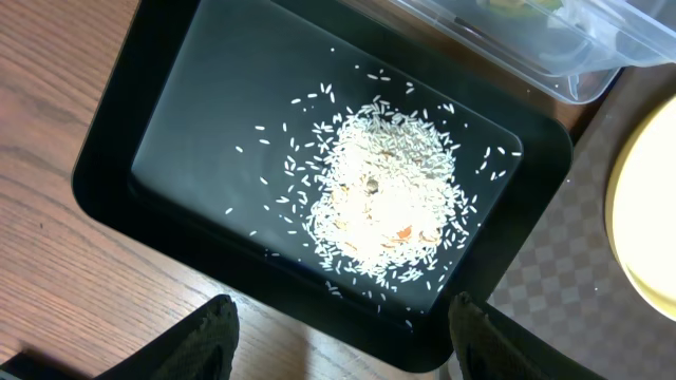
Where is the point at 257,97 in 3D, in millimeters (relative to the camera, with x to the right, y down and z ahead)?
(-58, -65, 240)

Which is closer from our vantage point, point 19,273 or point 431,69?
point 431,69

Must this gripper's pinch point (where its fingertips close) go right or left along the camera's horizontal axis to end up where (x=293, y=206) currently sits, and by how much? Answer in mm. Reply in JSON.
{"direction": "left", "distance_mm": 34}

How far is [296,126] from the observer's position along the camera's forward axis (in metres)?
0.242

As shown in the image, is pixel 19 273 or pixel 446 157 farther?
pixel 19 273

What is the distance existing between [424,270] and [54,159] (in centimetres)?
29.0

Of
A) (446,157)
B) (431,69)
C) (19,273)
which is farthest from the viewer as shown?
(19,273)

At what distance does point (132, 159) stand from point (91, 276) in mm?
103

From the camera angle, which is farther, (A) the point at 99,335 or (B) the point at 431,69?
(A) the point at 99,335

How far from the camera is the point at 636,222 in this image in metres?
0.248

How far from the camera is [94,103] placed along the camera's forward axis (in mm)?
247

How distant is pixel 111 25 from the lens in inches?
9.36

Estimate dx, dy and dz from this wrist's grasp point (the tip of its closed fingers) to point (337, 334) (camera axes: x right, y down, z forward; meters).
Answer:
(-0.001, 0.061, 0.131)

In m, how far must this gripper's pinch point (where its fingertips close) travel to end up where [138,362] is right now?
0.050

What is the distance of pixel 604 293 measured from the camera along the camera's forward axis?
0.258 metres

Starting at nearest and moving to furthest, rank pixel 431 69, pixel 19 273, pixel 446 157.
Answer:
1. pixel 431 69
2. pixel 446 157
3. pixel 19 273

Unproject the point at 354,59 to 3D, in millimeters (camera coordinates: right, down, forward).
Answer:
(9, -89, 234)

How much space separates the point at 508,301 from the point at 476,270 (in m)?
0.044

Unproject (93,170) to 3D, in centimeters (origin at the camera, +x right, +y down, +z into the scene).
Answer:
(-16.1, -1.3, 22.2)

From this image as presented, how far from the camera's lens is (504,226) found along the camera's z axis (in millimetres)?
240

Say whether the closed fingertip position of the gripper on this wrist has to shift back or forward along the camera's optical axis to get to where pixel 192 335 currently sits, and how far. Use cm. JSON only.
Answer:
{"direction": "back", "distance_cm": 2.2}

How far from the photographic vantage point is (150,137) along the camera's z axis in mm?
246

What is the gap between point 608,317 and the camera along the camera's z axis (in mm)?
261

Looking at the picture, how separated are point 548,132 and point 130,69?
26.4 cm

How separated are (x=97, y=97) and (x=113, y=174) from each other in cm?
5.9

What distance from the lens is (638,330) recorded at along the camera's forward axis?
0.861ft

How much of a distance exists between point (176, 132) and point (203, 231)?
0.075 metres
